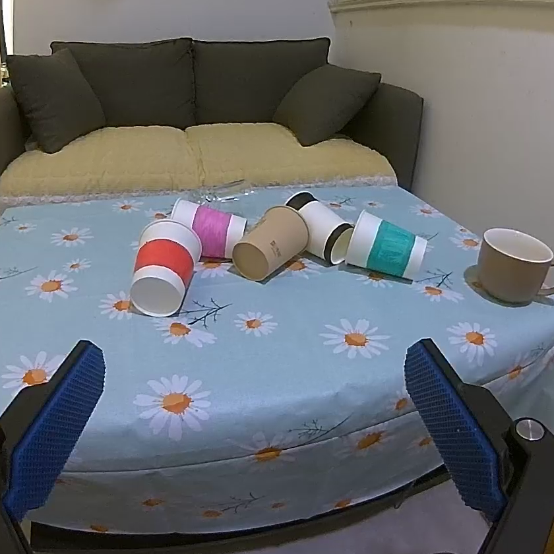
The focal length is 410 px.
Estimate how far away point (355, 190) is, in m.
0.80
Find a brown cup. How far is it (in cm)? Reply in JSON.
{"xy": [279, 235], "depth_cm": 47.7}
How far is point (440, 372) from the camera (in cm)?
9.2
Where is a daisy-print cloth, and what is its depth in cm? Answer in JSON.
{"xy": [264, 405], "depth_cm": 30.9}
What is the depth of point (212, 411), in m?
0.30
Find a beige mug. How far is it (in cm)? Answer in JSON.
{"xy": [513, 259], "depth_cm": 40.5}
